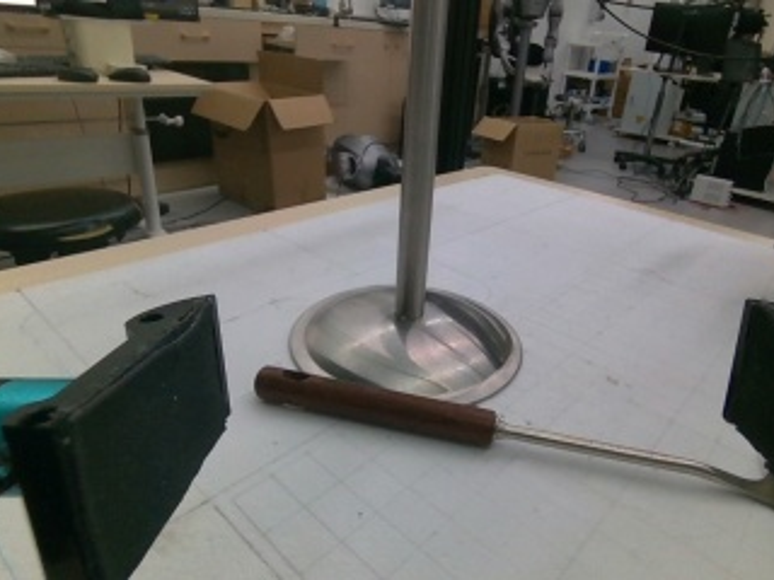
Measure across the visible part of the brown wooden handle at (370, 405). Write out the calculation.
Real size ~ 12.5 cm
Endpoints: (254, 382), (494, 430)
Apparent size = sqrt((494 - 254)**2 + (430 - 382)**2) = 245 px
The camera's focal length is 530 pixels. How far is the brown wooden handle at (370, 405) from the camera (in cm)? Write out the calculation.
Depth = focal length * real size / apparent size = 530 * 12.5 / 245 = 27.0 cm
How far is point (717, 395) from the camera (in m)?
0.32
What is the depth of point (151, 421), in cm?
6.5
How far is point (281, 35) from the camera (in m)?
2.55
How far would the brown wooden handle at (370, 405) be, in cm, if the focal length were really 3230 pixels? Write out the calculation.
Depth = focal length * real size / apparent size = 3230 * 12.5 / 245 = 164.8 cm
